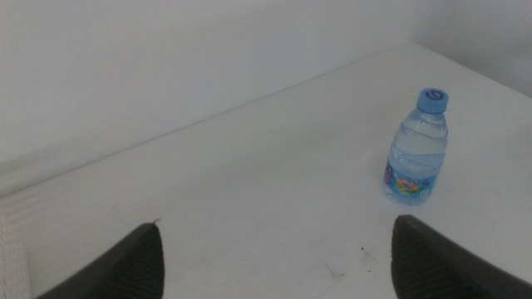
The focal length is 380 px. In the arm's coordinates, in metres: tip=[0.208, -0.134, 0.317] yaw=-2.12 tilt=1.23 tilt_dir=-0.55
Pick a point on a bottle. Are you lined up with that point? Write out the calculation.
Bottle: at (418, 149)
Going straight down, the gripper lands: below the image
Error right in the image ≈ 0.172 m
Error up in the image ≈ 0.260 m
Image right, in the arm's axes = (cos(yaw), sin(yaw)) = (cos(-2.12), sin(-2.12)) = (-0.522, -0.853)
Image up, in the arm's axes = (-sin(yaw), cos(yaw)) = (0.853, -0.522)
Move = error right × image right + error up × image up = 0.172 × (-0.522, -0.853) + 0.260 × (0.853, -0.522) = (0.132, -0.282) m
New position = tip + move = (0.208, -0.134) + (0.132, -0.282) = (0.340, -0.416) m
Length of the move = √(0.132² + (-0.282)²) = 0.311 m
Lined up (within 0.02 m)? 0.311 ≥ 0.02, so no
